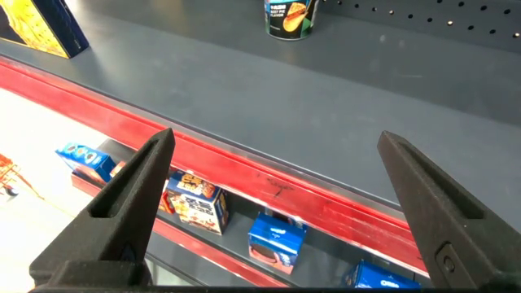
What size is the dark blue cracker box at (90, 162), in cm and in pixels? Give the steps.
Physical size ≈ 13.9 cm
Endpoints: (59, 149), (110, 171)
Size in the image = √((110 − 59)² + (171 − 149)²) = 56 px
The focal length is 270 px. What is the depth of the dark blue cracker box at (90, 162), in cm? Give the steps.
Depth = focal length × physical size ÷ size in the image = 270 × 13.9 ÷ 56 = 67.0 cm
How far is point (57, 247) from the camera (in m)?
0.066
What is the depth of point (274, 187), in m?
0.280
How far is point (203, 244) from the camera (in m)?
0.594
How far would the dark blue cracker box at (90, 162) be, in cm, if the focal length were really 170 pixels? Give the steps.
Depth = focal length × physical size ÷ size in the image = 170 × 13.9 ÷ 56 = 42.2 cm
